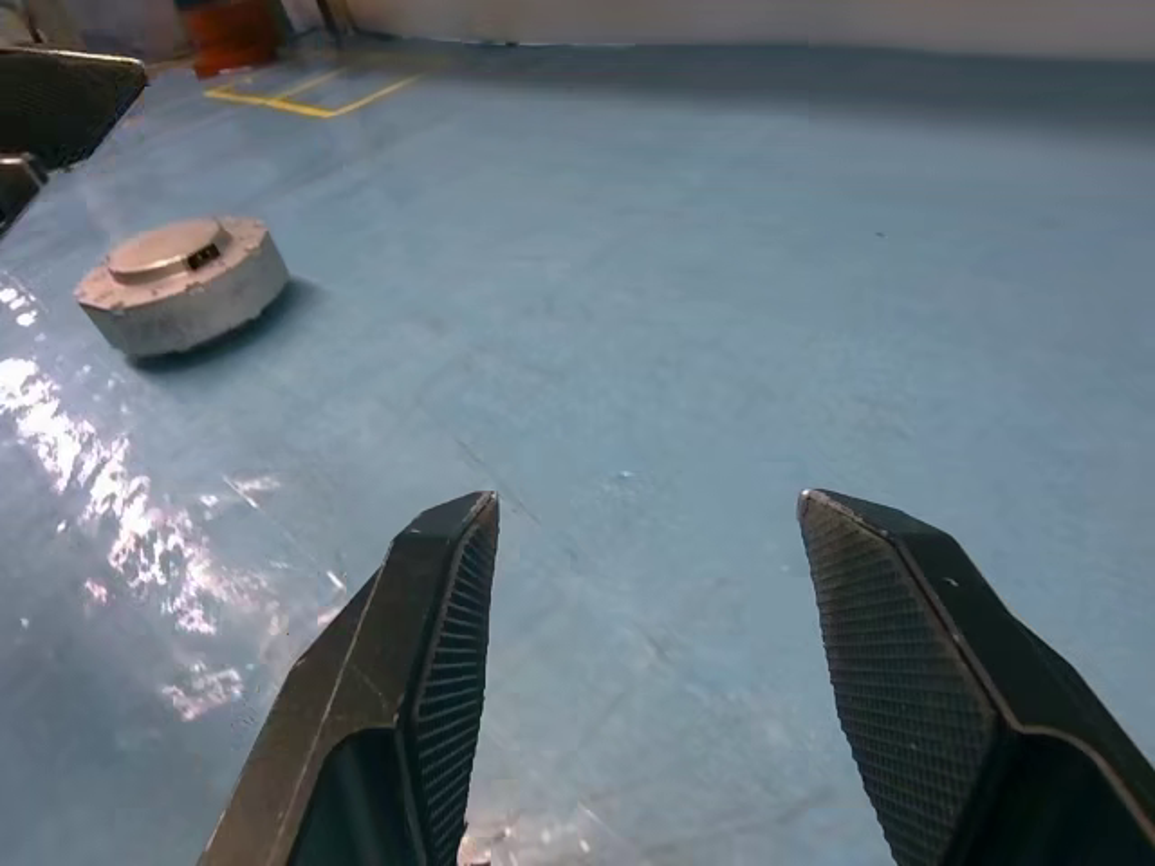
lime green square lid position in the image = Not in this picture
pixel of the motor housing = (183, 287)
